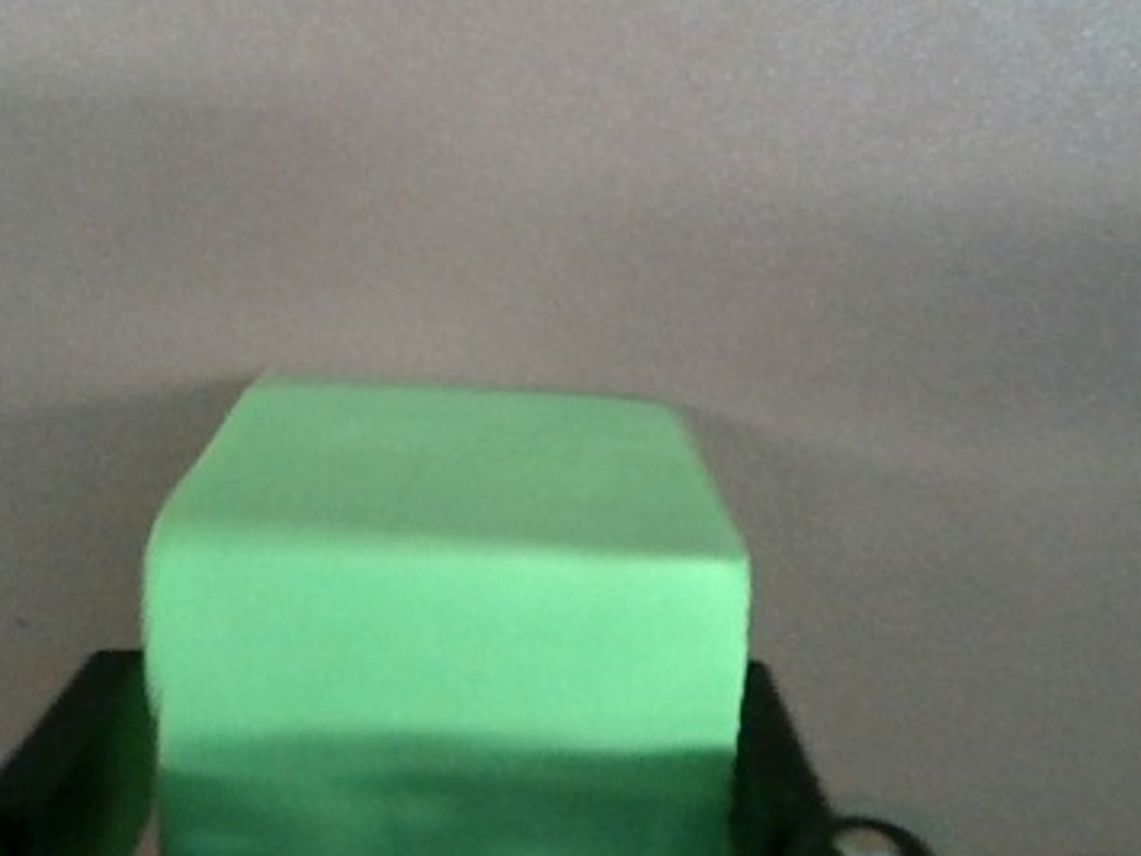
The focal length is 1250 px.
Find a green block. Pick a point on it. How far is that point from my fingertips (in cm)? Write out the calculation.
Where the fingertips would meet: pixel (428, 746), depth ≈ 16.4 cm
Green block: pixel (450, 613), depth ≈ 12.4 cm
Forward = object depth - fingertip depth = 12.4 - 16.4 = -4.0 cm
Right of the fingertips ≈ 0.5 cm
Down from the fingertips ≈ -2.8 cm
Distance = √(forward² + right² + down²) = √((-4.0)² + 0.5² + (-2.8)²) = 4.9 cm
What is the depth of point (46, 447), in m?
0.177
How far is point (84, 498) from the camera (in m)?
0.178
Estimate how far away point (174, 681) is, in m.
0.123
